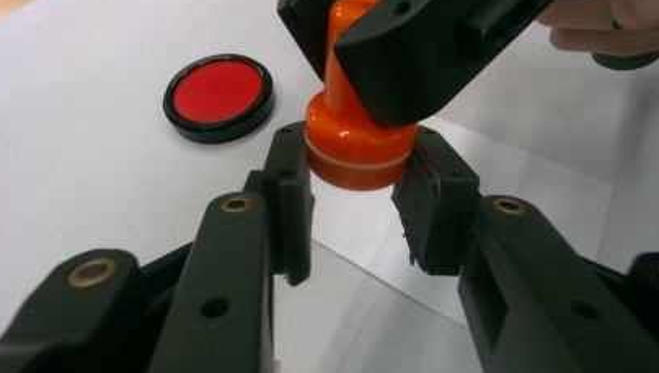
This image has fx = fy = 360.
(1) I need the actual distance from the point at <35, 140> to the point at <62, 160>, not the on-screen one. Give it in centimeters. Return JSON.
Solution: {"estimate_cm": 3.0}
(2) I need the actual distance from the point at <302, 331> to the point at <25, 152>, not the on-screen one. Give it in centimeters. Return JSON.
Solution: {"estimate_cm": 20.7}
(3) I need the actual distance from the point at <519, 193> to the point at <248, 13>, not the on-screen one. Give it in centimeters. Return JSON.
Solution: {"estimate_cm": 24.0}
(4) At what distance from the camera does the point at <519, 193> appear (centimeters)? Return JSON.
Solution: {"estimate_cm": 18.2}
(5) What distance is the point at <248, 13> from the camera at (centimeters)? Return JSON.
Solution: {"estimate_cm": 28.5}
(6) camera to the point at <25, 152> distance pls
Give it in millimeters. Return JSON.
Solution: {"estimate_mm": 218}
